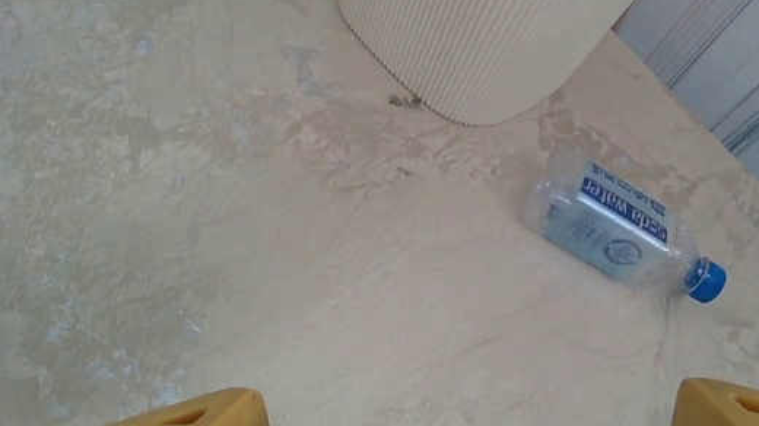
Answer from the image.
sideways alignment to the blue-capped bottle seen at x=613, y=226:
Right by 10.7 cm.
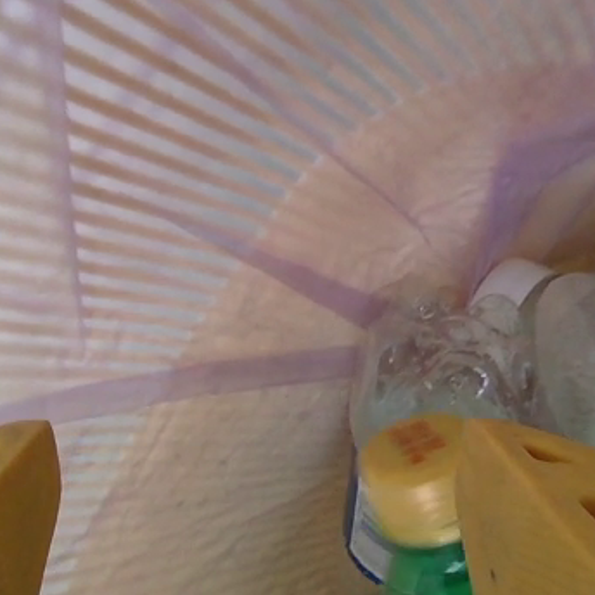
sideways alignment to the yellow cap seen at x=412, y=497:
Right by 3.4 cm.
